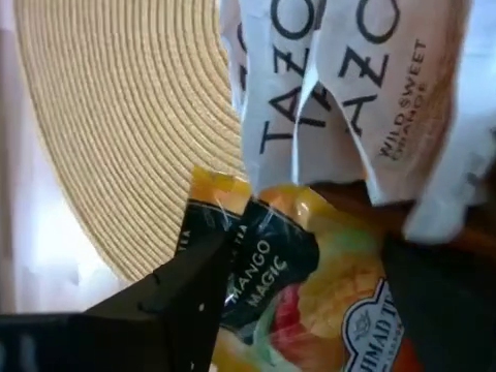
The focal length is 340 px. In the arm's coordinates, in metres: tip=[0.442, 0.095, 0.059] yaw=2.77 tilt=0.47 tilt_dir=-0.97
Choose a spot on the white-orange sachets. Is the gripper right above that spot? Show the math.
White-orange sachets: pixel (380, 93)
Spot straight below the gripper: (310, 247)
Offset right in the image ≈ 0.025 m
Offset up in the image ≈ 0.043 m
Image right, in the arm's axes = (cos(yaw), sin(yaw)) = (cos(2.77), sin(2.77)) = (-0.932, 0.363)
Image up, in the arm's axes = (-sin(yaw), cos(yaw)) = (-0.363, -0.932)
Move = offset right × image right + offset up × image up = 0.025 × (-0.932, 0.363) + 0.043 × (-0.363, -0.932) = (-0.039, -0.031) m
Goal = tip + move = (0.442, 0.095) + (-0.039, -0.031) = (0.403, 0.064) m
Length of the move = √((-0.039)² + (-0.031)²) = 0.050 m
Lined up (within 0.02 m)? 0.050 ≥ 0.02, so no
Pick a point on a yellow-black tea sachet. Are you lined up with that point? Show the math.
Yellow-black tea sachet: pixel (287, 284)
Spot straight below the gripper: (310, 247)
Offset right in the image ≈ -0.005 m
Offset up in the image ≈ -0.011 m
Image right, in the arm's axes = (cos(yaw), sin(yaw)) = (cos(2.77), sin(2.77)) = (-0.932, 0.363)
Image up, in the arm's axes = (-sin(yaw), cos(yaw)) = (-0.363, -0.932)
Move = offset right × image right + offset up × image up = -0.005 × (-0.932, 0.363) + (-0.011) × (-0.363, -0.932) = (0.009, 0.008) m
Goal = tip + move = (0.442, 0.095) + (0.009, 0.008) = (0.451, 0.103) m
Length of the move = √(0.009² + 0.008²) = 0.012 m
Lined up (within 0.02 m)? 0.012 < 0.02, so yes
